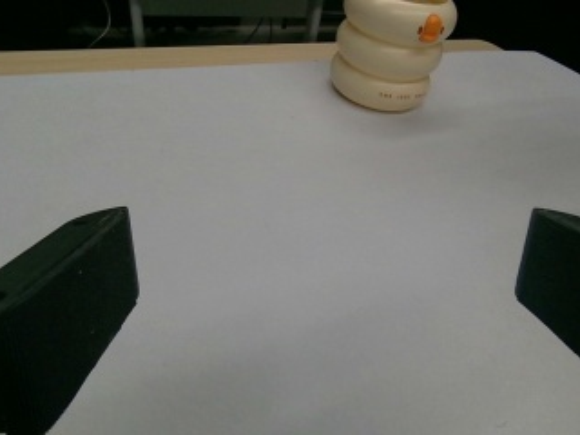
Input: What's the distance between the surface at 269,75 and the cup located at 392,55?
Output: approx 130 mm
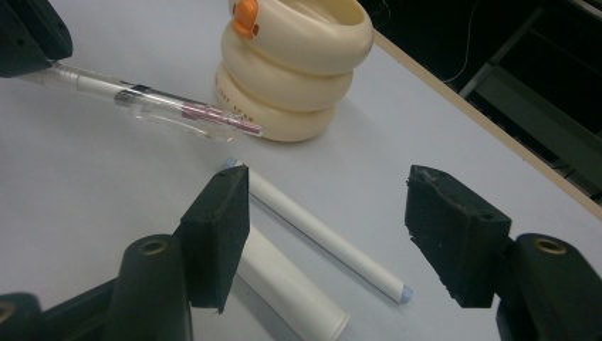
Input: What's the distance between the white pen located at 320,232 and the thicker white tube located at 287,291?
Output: approx 53 mm
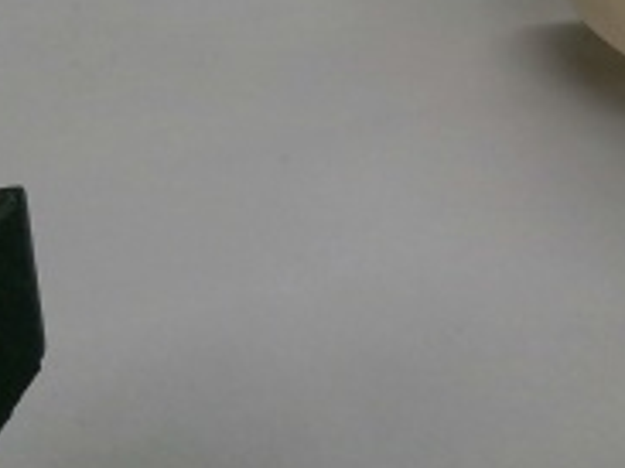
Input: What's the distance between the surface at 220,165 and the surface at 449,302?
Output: approx 83 mm
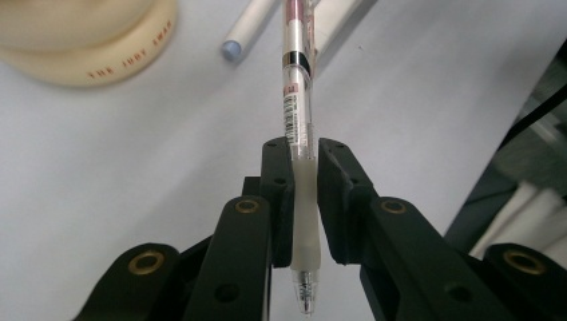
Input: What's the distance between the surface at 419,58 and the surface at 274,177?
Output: approx 185 mm
